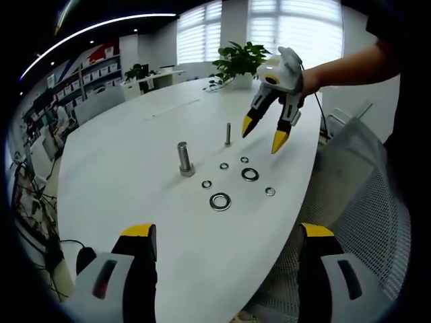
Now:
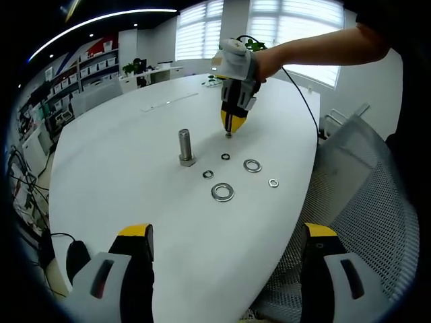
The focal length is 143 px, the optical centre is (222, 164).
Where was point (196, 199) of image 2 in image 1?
[195, 209]
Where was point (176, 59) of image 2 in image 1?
[178, 63]
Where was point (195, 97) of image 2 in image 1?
[196, 103]
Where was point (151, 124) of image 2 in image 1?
[152, 134]
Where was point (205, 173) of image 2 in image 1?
[203, 184]
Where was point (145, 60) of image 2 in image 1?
[147, 65]
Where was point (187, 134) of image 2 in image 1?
[185, 148]
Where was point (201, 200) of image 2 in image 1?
[199, 210]
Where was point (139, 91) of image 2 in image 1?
[140, 98]
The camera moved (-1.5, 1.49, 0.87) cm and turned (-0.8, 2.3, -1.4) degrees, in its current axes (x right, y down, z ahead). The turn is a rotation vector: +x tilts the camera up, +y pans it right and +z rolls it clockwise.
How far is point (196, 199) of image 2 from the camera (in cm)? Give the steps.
Same point in image 1: (195, 209)
Lens distortion: small
Without the rotation = (195, 209) rotated by (0.8, -2.3, 1.4) degrees = (188, 206)
Parallax in x = 188 - 196 = -8 px, too small to triangulate
Estimated depth ~ 20.7 cm
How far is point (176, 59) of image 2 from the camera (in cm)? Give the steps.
Same point in image 1: (178, 63)
Lens distortion: too large to triangulate
Estimated depth ~ 333.5 cm
